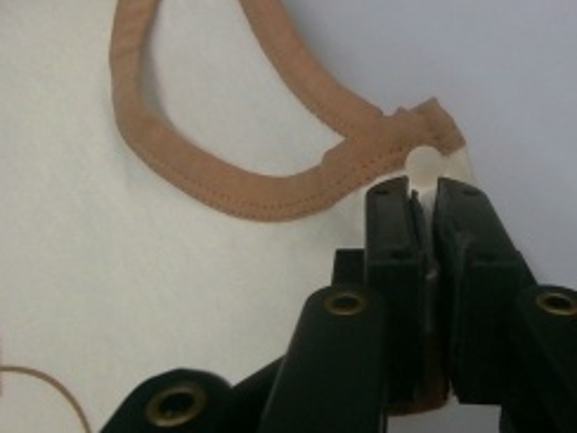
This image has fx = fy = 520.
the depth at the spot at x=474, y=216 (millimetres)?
84
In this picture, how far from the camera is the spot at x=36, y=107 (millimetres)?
190
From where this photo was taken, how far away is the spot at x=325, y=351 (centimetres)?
6.2
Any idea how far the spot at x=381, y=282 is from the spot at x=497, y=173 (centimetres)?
12.4
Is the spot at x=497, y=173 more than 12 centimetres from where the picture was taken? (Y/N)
Y
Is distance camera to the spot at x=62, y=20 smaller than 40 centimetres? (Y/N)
Y
